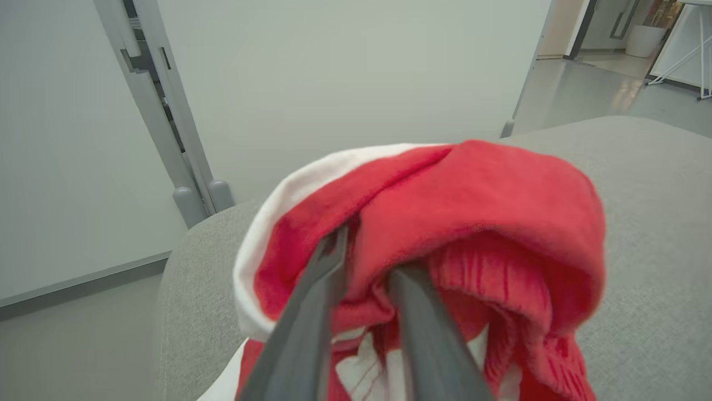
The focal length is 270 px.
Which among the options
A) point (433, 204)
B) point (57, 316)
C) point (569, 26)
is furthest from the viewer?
point (569, 26)

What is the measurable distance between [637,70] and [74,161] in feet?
15.294

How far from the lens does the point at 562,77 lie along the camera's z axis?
2623 mm

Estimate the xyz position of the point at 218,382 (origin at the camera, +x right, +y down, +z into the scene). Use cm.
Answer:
(-9.5, 12.7, 18.4)

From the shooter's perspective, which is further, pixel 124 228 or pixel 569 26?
pixel 569 26

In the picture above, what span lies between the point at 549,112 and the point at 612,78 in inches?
62.76

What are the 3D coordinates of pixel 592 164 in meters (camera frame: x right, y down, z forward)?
(0.373, -0.054, 0.420)

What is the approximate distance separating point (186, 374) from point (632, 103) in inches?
123.77

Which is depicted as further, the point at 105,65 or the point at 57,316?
the point at 57,316

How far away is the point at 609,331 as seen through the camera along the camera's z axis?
209mm

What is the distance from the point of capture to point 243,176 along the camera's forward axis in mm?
627

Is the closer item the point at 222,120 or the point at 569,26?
the point at 222,120

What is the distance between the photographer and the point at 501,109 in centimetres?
90.3

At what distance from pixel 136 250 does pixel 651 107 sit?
323.9cm

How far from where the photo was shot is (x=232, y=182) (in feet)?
2.051

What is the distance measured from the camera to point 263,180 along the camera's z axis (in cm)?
65.6

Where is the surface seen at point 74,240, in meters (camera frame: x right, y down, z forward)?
(-0.575, 0.085, 0.534)

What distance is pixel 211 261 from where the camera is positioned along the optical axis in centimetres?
28.1

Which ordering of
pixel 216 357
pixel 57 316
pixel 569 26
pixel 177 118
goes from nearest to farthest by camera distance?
pixel 216 357
pixel 177 118
pixel 57 316
pixel 569 26

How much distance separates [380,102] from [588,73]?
3326 millimetres

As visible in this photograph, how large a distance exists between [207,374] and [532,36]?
105.9 cm

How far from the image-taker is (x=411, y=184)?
9.0 cm

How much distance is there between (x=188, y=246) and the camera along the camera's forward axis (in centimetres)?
31.1
